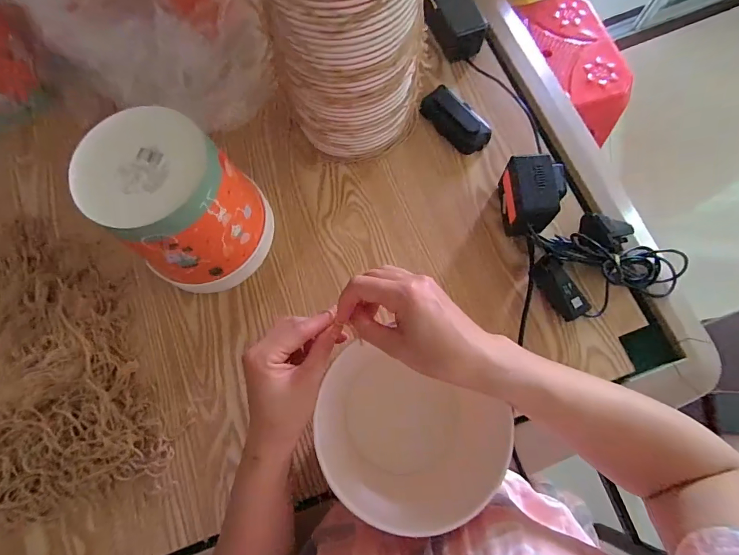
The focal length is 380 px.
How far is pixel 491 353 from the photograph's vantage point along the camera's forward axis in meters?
0.276

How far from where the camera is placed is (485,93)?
1.822 feet

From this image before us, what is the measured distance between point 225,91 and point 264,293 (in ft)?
0.946

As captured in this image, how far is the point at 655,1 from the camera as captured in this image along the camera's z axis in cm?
142.5

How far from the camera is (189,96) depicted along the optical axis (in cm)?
52.4

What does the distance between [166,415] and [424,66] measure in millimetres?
522

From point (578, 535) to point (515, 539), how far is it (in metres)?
0.177

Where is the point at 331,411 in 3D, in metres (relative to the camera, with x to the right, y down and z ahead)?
(-0.040, 0.144, 0.411)

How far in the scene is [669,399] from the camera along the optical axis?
1.461ft

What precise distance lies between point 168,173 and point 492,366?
1.099 ft

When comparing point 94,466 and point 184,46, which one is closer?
point 94,466

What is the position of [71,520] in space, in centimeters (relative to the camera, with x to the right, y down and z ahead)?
(-31.9, 26.1, 41.1)

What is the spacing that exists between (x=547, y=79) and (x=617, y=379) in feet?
1.423

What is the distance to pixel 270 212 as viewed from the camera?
51.5 centimetres

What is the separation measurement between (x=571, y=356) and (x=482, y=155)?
287 millimetres

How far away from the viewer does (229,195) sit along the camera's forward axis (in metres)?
0.394

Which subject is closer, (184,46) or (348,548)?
(348,548)

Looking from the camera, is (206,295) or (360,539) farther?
(206,295)

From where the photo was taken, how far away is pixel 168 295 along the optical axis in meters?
0.491

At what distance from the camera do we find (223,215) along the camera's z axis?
0.393 meters

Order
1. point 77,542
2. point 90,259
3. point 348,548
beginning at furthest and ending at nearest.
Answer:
point 90,259
point 77,542
point 348,548

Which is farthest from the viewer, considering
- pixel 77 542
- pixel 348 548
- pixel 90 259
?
pixel 90 259

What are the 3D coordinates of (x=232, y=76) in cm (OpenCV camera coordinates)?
(-18.8, -27.6, 52.5)
